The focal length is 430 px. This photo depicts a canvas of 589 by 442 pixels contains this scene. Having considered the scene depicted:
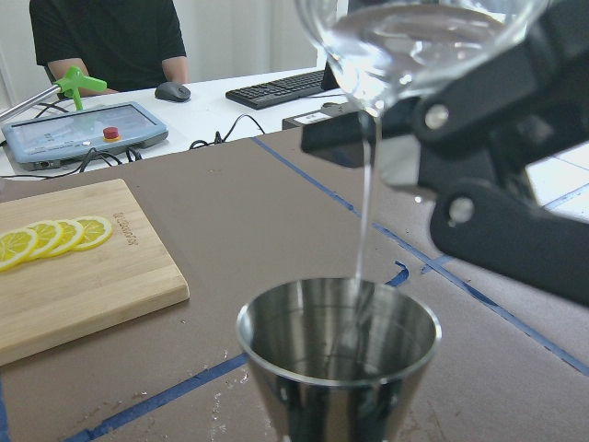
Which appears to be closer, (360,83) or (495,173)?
(495,173)

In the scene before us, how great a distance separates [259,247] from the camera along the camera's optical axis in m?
0.469

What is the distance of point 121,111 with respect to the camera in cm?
101.1

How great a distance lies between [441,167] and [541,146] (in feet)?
0.129

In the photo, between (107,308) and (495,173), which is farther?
(107,308)

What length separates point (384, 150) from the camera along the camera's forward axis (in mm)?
162

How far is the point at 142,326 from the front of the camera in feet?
1.204

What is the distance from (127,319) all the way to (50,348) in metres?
0.061

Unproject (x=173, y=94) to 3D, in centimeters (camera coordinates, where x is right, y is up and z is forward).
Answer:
(-33.4, 35.5, 117.7)

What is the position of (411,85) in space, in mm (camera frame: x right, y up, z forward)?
(41, 49, 151)

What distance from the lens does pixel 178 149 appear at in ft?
3.002

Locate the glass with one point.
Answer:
[413, 38]

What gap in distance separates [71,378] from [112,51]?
130.8 centimetres

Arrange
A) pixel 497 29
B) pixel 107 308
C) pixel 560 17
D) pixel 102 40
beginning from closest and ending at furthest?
pixel 560 17 < pixel 497 29 < pixel 107 308 < pixel 102 40

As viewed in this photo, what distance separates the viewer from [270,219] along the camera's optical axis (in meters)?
0.516

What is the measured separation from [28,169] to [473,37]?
86.7 centimetres

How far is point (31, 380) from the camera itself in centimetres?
31.8

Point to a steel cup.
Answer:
(339,358)

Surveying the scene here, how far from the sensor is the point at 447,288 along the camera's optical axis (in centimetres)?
42.5
